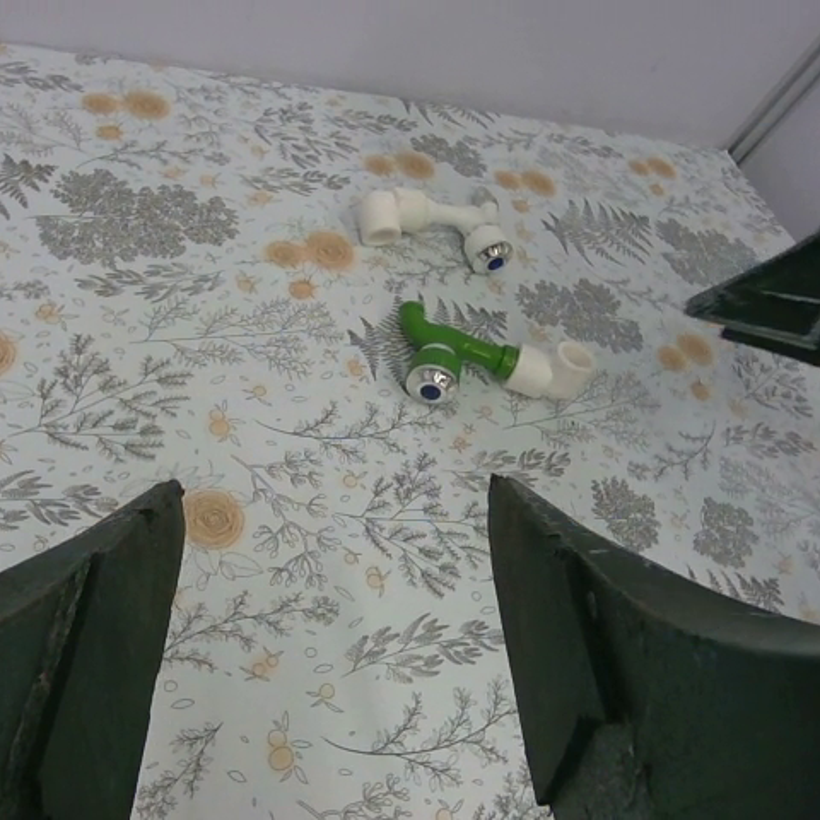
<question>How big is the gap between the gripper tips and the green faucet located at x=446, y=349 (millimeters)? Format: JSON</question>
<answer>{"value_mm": 363}</answer>
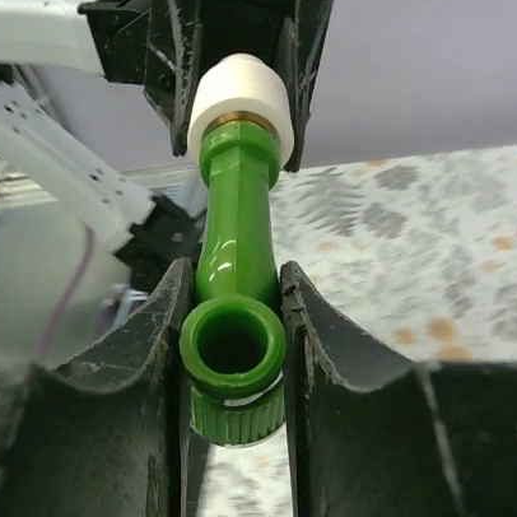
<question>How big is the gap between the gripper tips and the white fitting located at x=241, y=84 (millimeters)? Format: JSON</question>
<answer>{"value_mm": 65}</answer>
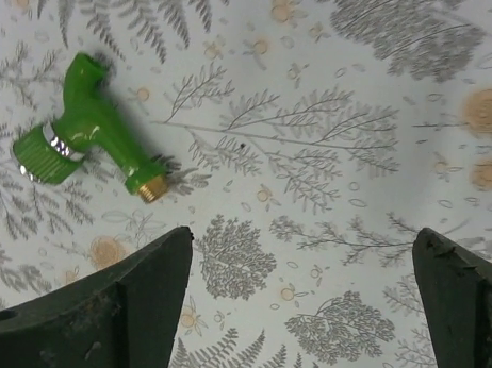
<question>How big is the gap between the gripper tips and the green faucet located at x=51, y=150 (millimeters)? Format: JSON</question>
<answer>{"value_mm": 202}</answer>
